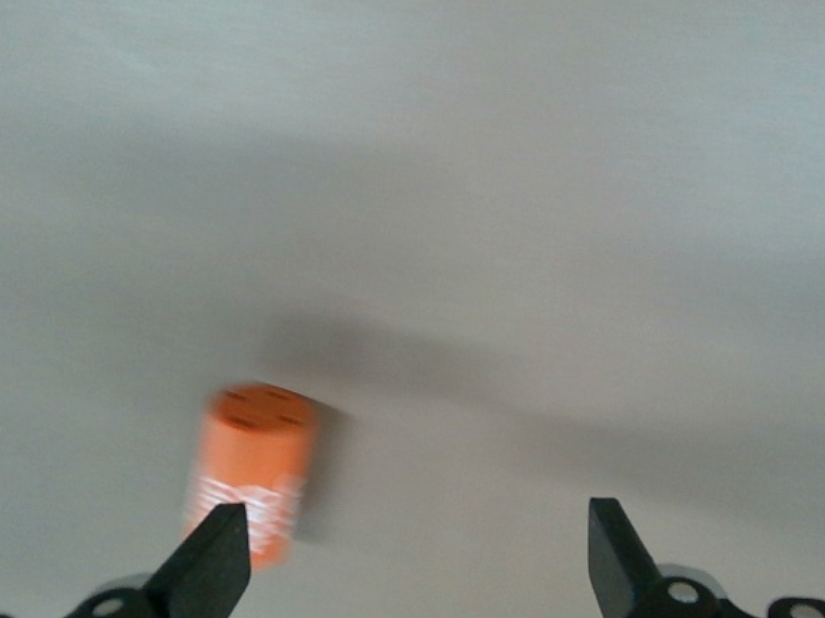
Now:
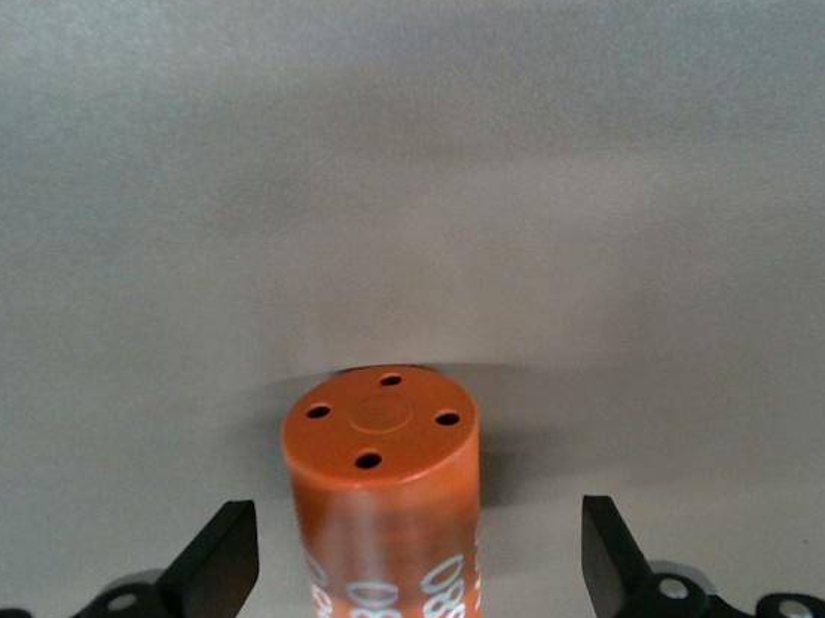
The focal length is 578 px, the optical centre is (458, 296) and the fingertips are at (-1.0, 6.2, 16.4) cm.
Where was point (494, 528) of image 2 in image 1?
[314, 510]
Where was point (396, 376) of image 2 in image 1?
[283, 395]
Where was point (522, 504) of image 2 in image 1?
[340, 502]
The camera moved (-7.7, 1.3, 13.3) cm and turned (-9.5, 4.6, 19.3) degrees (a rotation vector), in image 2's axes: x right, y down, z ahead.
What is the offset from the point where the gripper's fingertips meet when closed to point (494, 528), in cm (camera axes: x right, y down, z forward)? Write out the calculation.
In image 1: (314, 510)
Lens distortion: small
With the camera's turn undone = (314, 510) rotated by (9.5, -4.6, -19.3) degrees = (335, 452)
Disparity in x = 335 - 494 = -159 px
Pixels from centre = 335 - 458 = -123 px
Depth = (focal length * move right - pixels from centre * move ahead) / disparity = (578 * (-7.7) - (-123) * 13.3) / (-159) = (-4450.6 - (-1635.9)) / (-159) = -2814.7 / (-159) = 17.7 cm
Right of the camera = (x - centre x) * depth / focal length = (494 - 458) * 17.7 / 578 = 1.1 cm
Down from the camera = (y - centre y) * depth / focal length = (528 - 296) * 17.7 / 578 = 7.1 cm
From the fingertips = (right, down, depth) - fingertips = (1.1, 7.1, 17.7) - (-1.0, 6.2, 16.4) = (2.1, 0.9, 1.3) cm
If I closed now, would that point be between the fingertips? maybe
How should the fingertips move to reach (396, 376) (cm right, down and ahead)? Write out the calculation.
In image 1: (283, 395)
Lens distortion: small
With the camera's turn undone = (283, 395) rotated by (9.5, -4.6, -19.3) degrees = (264, 361)
Disparity in x = 264 - 396 = -132 px
Pixels from centre = 264 - 458 = -194 px
Depth = (focal length * move right - pixels from centre * move ahead) / disparity = (578 * (-7.7) - (-194) * 13.3) / (-132) = (-4450.6 - (-2580.2)) / (-132) = -1870.4 / (-132) = 14.2 cm
Right of the camera = (x - centre x) * depth / focal length = (396 - 458) * 14.2 / 578 = -1.5 cm
Down from the camera = (y - centre y) * depth / focal length = (376 - 296) * 14.2 / 578 = 2.0 cm
From the fingertips = (right, down, depth) - fingertips = (-1.5, 2.0, 14.2) - (-1.0, 6.2, 16.4) = (-0.5, -4.2, -2.2) cm
If I closed now, would that point be between the fingertips? no
